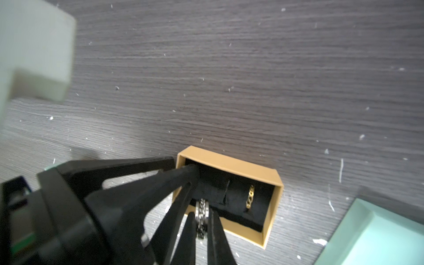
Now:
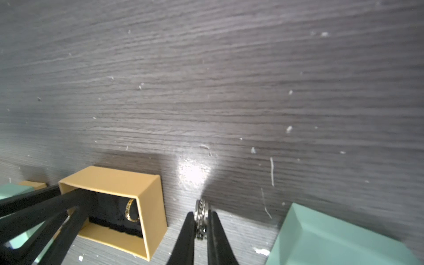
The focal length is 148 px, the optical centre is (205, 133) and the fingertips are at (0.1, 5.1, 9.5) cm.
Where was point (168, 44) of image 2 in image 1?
[265, 59]
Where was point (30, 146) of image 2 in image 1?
[91, 130]
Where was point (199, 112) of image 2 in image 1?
[282, 115]
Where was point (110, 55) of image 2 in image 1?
[205, 61]
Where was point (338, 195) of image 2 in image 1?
[397, 194]
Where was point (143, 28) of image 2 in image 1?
[244, 44]
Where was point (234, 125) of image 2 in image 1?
[313, 129]
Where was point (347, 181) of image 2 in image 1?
[406, 182]
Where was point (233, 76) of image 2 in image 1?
[320, 91]
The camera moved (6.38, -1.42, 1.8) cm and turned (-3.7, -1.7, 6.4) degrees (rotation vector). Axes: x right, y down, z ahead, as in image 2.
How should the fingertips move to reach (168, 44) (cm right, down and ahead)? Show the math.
Match in image 1: (265, 59)
Lens distortion: small
Corrected for the turn = (265, 59) rotated by (3.7, 1.7, -6.4) degrees = (263, 39)
Disparity in x = 263 - 168 = 95 px
Pixels from centre = 263 - 205 = 58 px
Depth = (focal length · move right - pixels from centre · move ahead) / disparity = (148 · 6.38 - 58 · 1.8) / 95 = (944.24 - 104.4) / 95 = 839.84 / 95 = 8.8 cm
Right of the camera ≈ -2.2 cm
Down from the camera ≈ -5.0 cm
Offset = (right, down, depth) - fingertips = (-2.2, -5.0, 8.8) - (0.1, 5.1, 9.5) = (-2.3, -10.1, -0.7) cm
Would the fingertips close on that exact spot? no
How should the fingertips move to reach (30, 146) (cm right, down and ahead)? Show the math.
Match in image 1: (91, 130)
Lens distortion: small
Corrected for the turn = (91, 130) rotated by (3.7, 1.7, -6.4) degrees = (98, 133)
Disparity in x = 98 - 30 = 68 px
Pixels from centre = 98 - 205 = -107 px
Depth = (focal length · move right - pixels from centre · move ahead) / disparity = (148 · 6.38 - (-107) · 1.8) / 68 = (944.24 - (-192.6)) / 68 = 1136.84 / 68 = 16.7 cm
Right of the camera = (x - centre x) · depth / focal length = (30 - 205) · 16.7 / 148 = -19.7 cm
Down from the camera = (y - centre y) · depth / focal length = (146 - 133) · 16.7 / 148 = 1.5 cm
Offset = (right, down, depth) - fingertips = (-19.7, 1.5, 16.7) - (0.1, 5.1, 9.5) = (-19.8, -3.6, 7.2) cm
Would the fingertips close on that exact spot? no
